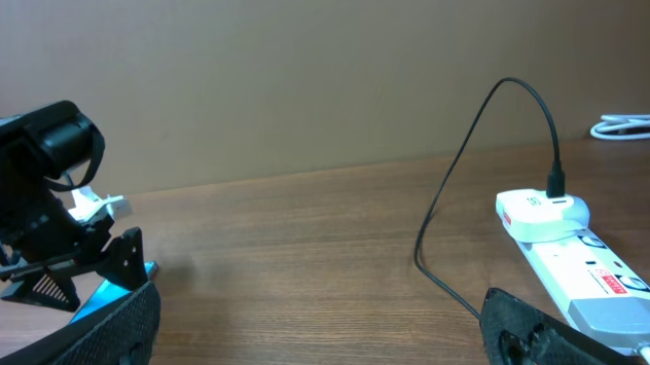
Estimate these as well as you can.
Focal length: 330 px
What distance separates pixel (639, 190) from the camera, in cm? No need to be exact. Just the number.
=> 40
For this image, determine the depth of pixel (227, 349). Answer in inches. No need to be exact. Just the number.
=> 12
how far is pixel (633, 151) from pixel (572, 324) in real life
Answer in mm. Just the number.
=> 368
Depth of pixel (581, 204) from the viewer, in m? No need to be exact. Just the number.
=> 0.32
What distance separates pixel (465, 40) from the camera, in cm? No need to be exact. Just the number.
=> 51
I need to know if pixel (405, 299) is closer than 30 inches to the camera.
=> yes
